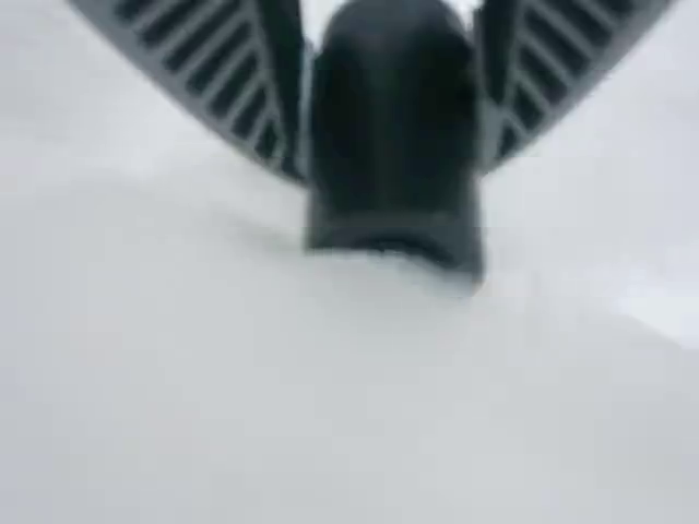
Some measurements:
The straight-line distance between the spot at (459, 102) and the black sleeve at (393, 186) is 2.5 centimeters.
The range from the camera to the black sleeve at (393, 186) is 10.6 centimeters.
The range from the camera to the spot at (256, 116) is 9.7 centimeters.
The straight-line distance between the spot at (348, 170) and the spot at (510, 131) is 3.5 centimeters.
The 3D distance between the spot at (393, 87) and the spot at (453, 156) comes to 2.0 centimeters.
